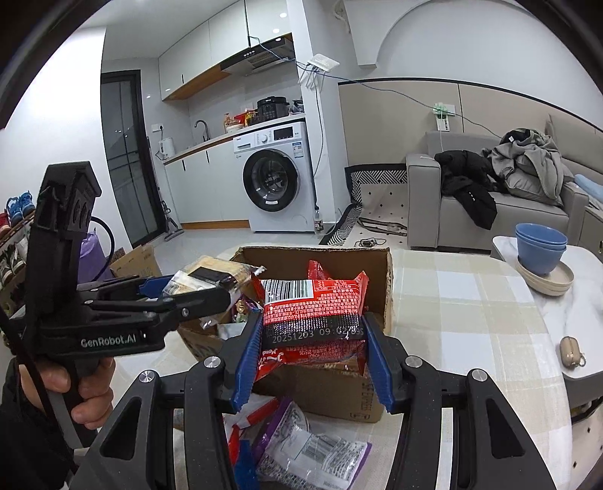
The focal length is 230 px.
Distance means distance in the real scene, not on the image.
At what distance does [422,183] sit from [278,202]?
123.4 centimetres

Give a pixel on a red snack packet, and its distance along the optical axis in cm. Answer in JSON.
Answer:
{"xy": [312, 305], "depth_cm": 11.7}

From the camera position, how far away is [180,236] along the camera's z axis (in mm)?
2632

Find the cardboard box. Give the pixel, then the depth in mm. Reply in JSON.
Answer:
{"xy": [376, 300], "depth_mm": 302}

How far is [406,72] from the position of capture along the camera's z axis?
1.785 meters

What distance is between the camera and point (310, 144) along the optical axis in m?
1.755

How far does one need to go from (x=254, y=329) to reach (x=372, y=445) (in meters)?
0.170

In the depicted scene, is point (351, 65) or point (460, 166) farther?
point (351, 65)

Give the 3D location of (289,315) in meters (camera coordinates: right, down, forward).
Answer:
(-0.011, 0.027, 0.113)

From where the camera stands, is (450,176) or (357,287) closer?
(357,287)

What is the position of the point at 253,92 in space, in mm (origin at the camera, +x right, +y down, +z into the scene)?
(-676, -1938, 2087)

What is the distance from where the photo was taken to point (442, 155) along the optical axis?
48.78 inches

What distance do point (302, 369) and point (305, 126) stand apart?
6.323 feet

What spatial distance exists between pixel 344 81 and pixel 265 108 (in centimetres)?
98.2

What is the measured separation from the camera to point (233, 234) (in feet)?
7.799

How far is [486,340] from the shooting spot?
23.8 centimetres

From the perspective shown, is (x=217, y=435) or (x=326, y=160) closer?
(x=217, y=435)

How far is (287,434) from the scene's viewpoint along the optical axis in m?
0.151

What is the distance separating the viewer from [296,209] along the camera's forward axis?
6.843ft
